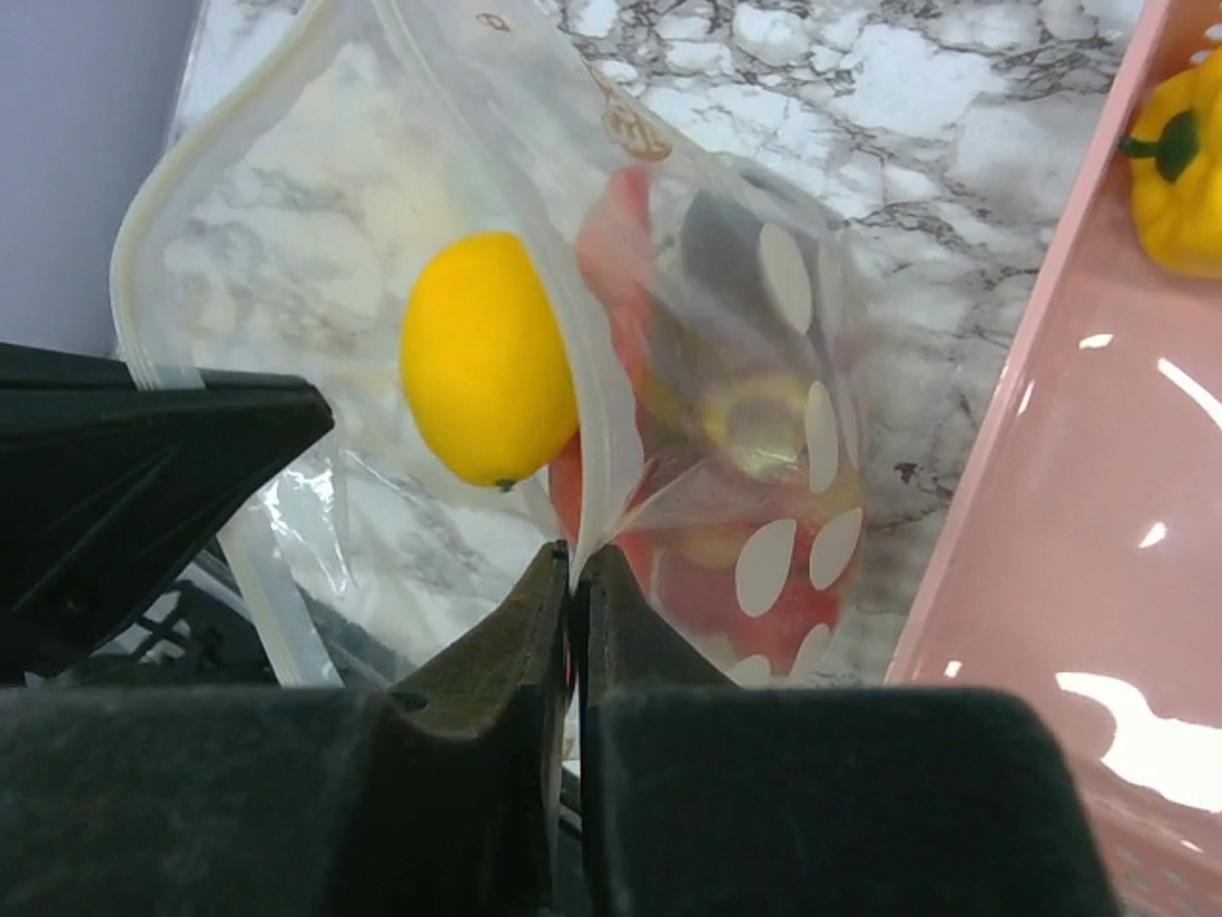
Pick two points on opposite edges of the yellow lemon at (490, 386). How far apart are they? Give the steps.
True size ≈ 7.0 cm
Opposite edges: (443, 252), (522, 478)
Apparent size = √((522 − 443)² + (478 − 252)²) = 239 px
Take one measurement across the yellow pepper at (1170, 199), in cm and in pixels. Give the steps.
True size ≈ 6.0 cm
Opposite edges: (1170, 79), (1170, 268)
Apparent size = 268 − 79 = 189 px
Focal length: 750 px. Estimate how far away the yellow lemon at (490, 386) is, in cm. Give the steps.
Distance = focal length × true size ÷ apparent size = 750 × 7.0 ÷ 239 = 22.0 cm
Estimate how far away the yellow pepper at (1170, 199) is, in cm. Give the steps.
Distance = focal length × true size ÷ apparent size = 750 × 6.0 ÷ 189 = 23.8 cm
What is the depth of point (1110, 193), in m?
0.275
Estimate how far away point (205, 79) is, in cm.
49.0
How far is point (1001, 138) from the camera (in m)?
0.296
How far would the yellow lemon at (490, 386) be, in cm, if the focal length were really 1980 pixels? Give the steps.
Distance = focal length × true size ÷ apparent size = 1980 × 7.0 ÷ 239 = 58.0 cm
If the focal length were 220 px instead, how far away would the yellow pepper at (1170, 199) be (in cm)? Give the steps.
Distance = focal length × true size ÷ apparent size = 220 × 6.0 ÷ 189 = 7.0 cm
